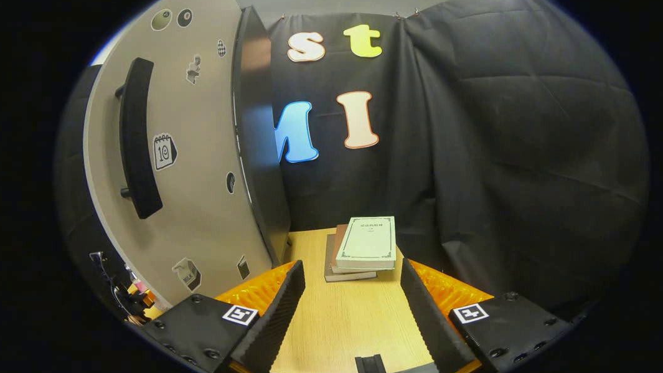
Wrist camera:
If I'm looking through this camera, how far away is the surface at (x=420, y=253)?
88.3cm.
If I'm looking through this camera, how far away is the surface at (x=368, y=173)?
87.3cm.
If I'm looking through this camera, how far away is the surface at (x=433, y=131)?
70.3cm.
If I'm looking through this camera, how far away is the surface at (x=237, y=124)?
36.0cm.
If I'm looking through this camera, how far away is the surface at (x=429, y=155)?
77.9cm.
